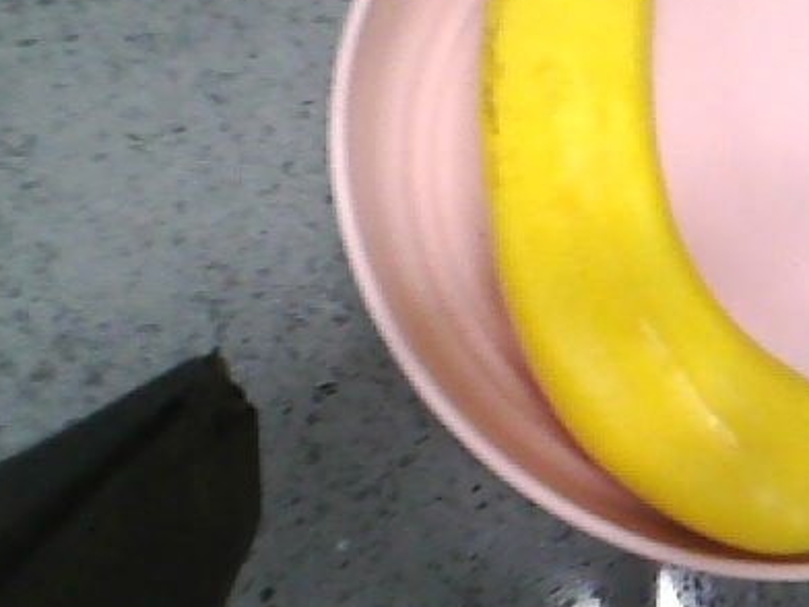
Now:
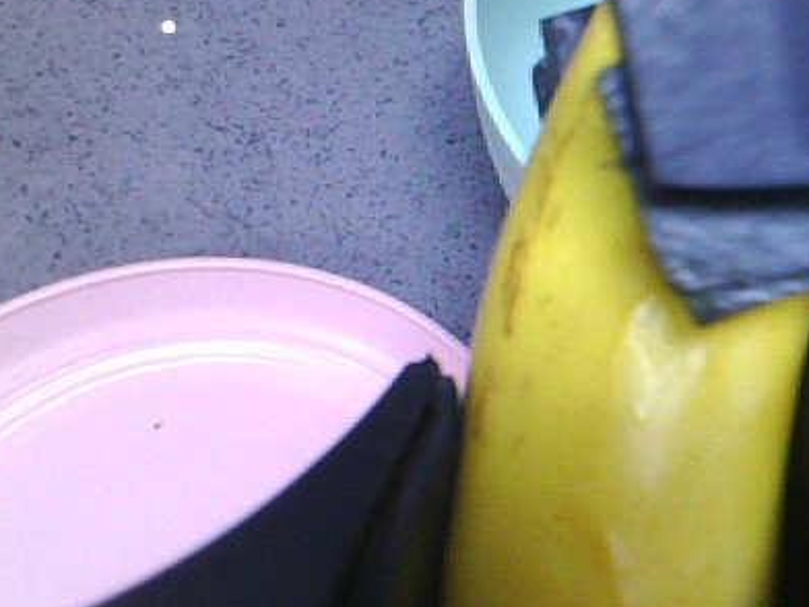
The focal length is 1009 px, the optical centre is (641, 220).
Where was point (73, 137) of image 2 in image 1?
out of view
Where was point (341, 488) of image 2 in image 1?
on the gripper
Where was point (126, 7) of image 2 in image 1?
out of view
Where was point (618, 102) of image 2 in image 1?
out of view
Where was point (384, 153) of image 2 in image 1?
out of view
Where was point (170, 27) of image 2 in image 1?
out of view
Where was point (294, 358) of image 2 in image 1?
out of view
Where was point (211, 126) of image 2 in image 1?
out of view
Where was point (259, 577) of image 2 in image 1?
on the gripper
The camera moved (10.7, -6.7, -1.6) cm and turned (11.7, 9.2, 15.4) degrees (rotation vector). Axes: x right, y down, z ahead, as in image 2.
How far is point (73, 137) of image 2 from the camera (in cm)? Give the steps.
Same point in image 1: out of view, so can't triangulate
Depth ≈ 34.1 cm
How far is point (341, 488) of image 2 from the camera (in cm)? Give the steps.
Same point in image 1: it moves with the camera, so can't triangulate
Depth ≈ 9.0 cm
